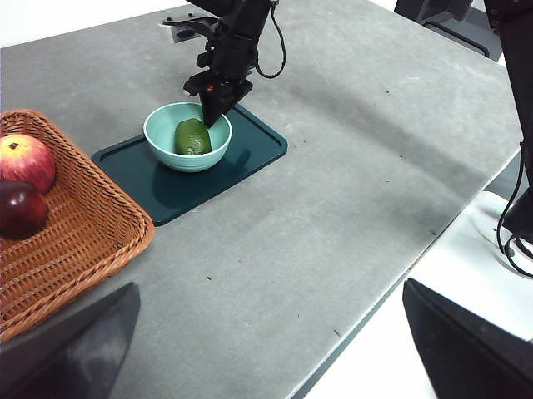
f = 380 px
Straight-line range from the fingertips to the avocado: seventeen inches.
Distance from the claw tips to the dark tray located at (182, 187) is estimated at seventeen inches.
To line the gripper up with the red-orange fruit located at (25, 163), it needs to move eleven inches left.
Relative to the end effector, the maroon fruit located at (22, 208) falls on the left.
